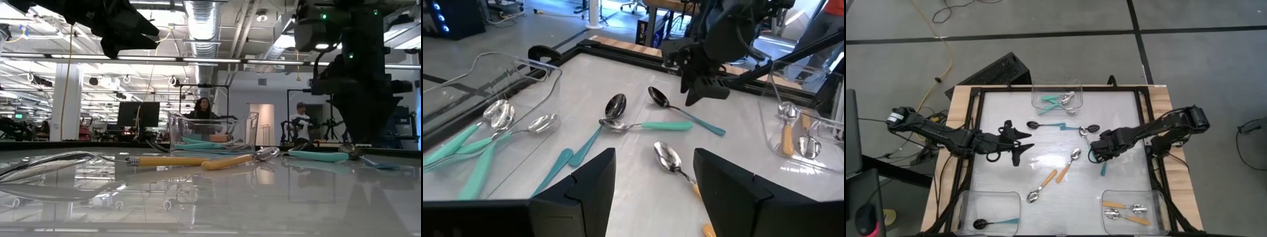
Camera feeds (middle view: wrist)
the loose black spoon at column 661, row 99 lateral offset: Right 4.8 cm
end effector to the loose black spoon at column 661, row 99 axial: 38.7 cm
